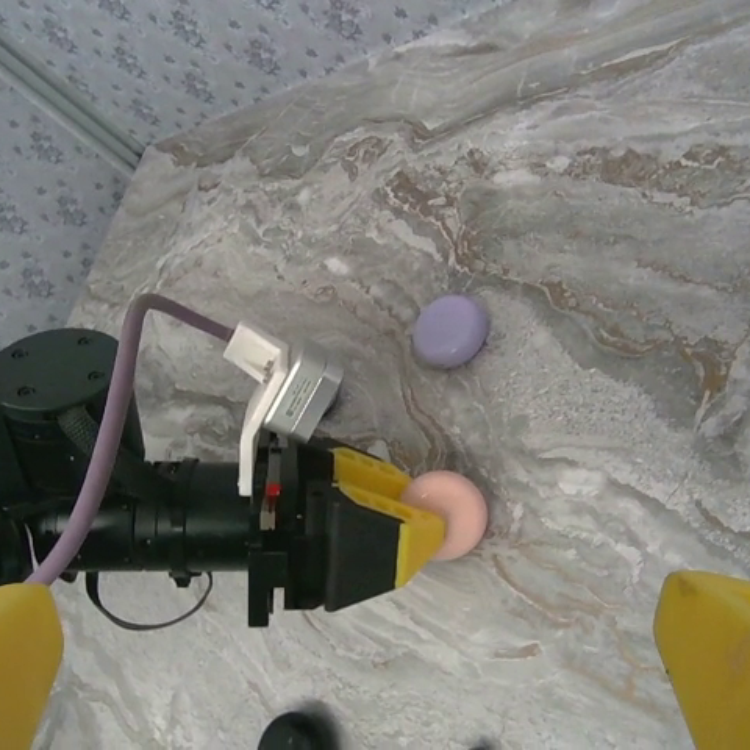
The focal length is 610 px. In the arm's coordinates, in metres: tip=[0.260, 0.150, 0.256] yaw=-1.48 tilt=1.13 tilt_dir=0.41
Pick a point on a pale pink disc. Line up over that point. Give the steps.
Pale pink disc: at (444, 492)
Where the gripper would land: (668, 706)
Error right in the image ≈ -0.081 m
Error up in the image ≈ 0.106 m
Image right, in the arm's axes = (cos(yaw), sin(yaw)) = (cos(-1.48), sin(-1.48)) = (0.091, -0.996)
Image up, in the arm's axes = (-sin(yaw), cos(yaw)) = (0.996, 0.091)
Move = error right * image right + error up * image up = -0.081 * (0.091, -0.996) + 0.106 * (0.996, 0.091) = (0.098, 0.090) m
Goal = tip + move = (0.260, 0.150) + (0.098, 0.090) = (0.358, 0.240) m
Length of the move = sqrt(0.098^2 + 0.090^2) = 0.133 m
Lined up before moving (within 0.02 m)? 0.133 >= 0.02, so no
